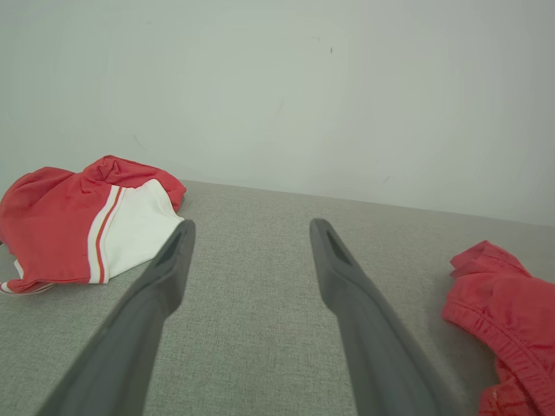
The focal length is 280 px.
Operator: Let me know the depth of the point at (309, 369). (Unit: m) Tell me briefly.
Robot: Looks like 0.205 meters.
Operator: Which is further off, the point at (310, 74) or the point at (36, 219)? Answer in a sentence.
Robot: It would be the point at (310, 74).
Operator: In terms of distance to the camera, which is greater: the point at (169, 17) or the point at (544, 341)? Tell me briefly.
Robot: the point at (169, 17)
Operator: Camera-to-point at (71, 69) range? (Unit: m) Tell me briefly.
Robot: About 0.546 meters from the camera.
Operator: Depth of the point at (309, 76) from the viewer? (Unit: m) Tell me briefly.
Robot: About 0.575 meters from the camera.
